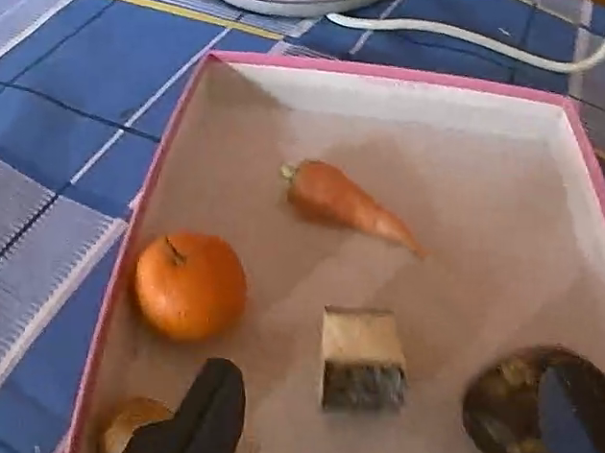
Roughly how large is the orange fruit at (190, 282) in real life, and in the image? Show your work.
True size ~ 3.5 cm
Edges: (190, 232), (190, 341)
Size in the image = 341 - 232 = 109 px
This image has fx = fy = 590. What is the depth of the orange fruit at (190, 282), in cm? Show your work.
Distance = focal length * true size / size in the image = 590 * 3.5 / 109 = 18.9 cm
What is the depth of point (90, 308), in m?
0.198
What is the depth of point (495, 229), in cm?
25.5
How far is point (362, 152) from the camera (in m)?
0.275
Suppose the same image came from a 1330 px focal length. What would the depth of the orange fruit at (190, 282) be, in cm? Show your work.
Distance = focal length * true size / size in the image = 1330 * 3.5 / 109 = 42.7 cm
